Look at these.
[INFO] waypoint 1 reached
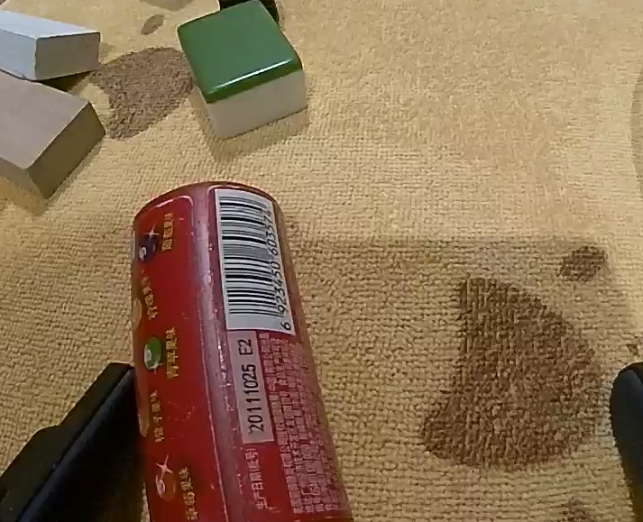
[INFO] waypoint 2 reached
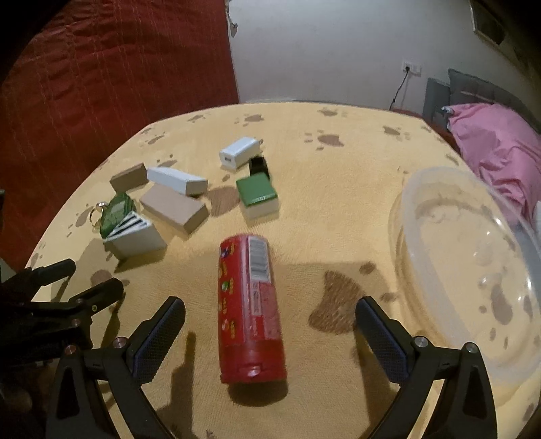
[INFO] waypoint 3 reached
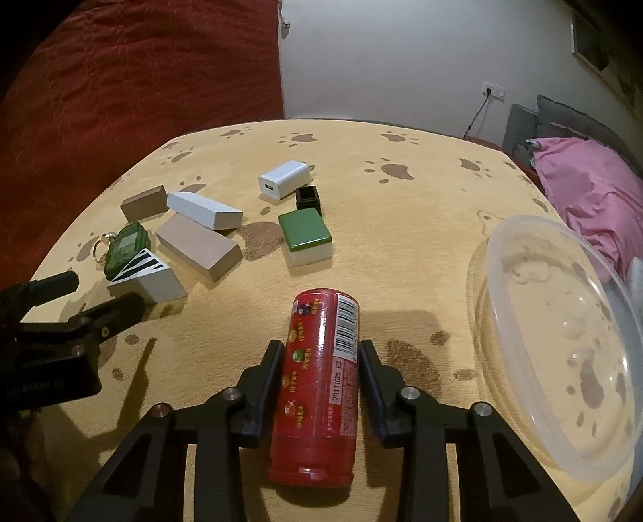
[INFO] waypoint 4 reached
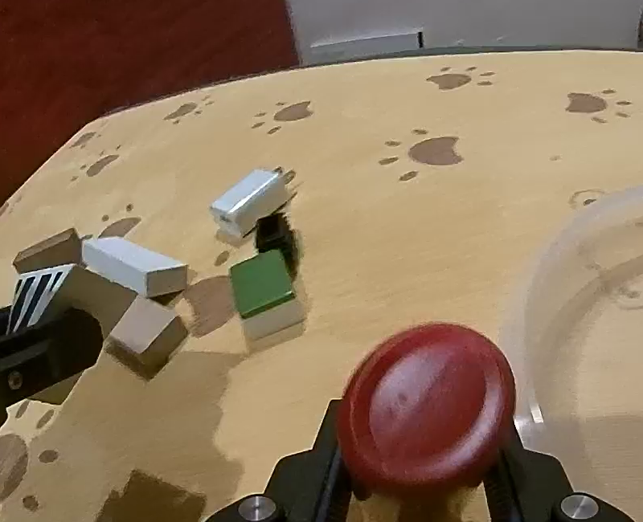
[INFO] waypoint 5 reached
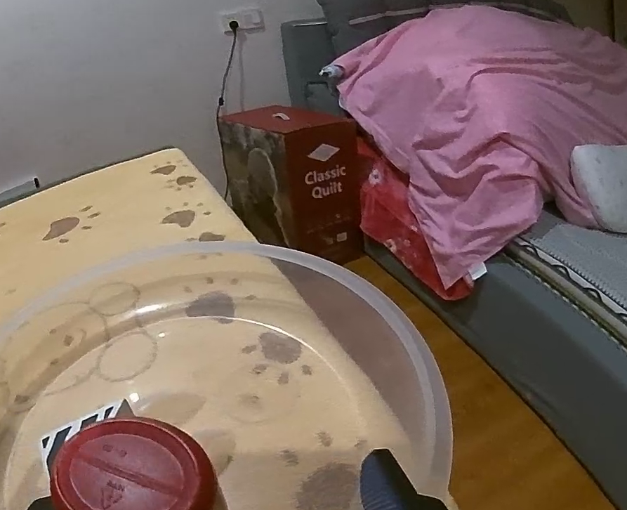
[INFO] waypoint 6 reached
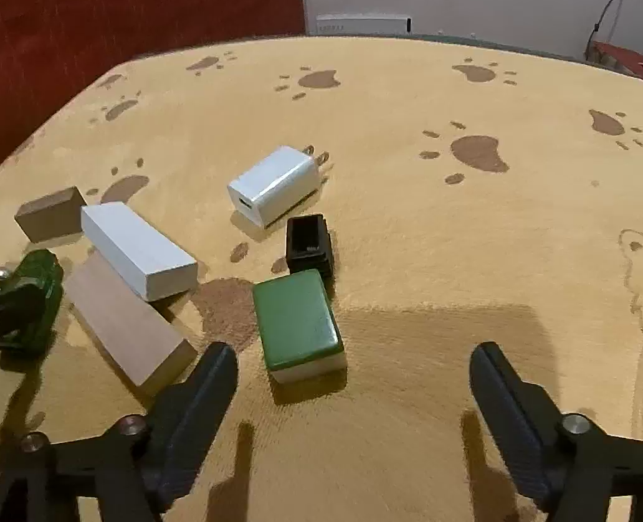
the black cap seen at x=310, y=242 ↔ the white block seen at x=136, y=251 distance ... 8.5cm
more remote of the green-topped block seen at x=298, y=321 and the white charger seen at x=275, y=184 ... the white charger
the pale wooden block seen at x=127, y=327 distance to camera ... 15.4cm
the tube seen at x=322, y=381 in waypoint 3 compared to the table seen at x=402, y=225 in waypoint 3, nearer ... the tube
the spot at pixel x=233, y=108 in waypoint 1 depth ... 14.8cm
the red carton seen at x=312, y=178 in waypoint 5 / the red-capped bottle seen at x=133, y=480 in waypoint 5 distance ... 134.5cm
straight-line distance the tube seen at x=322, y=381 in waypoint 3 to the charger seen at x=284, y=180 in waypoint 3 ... 18.1cm
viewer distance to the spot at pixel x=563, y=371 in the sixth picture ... 13.0cm
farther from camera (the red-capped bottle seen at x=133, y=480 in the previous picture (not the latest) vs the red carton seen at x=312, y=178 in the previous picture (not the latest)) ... the red carton
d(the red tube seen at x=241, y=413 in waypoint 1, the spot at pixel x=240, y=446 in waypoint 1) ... 0.6cm
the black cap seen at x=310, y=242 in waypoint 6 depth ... 16.4cm
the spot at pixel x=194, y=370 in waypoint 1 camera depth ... 9.0cm
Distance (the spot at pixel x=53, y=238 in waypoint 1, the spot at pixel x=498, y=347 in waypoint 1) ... 11.9cm
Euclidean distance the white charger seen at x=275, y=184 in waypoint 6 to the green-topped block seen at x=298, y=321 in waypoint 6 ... 8.2cm
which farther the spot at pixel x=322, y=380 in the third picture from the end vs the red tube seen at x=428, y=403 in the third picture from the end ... the spot at pixel x=322, y=380 in the third picture from the end
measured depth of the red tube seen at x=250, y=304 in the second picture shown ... 10.3cm
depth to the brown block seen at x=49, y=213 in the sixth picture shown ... 21.0cm
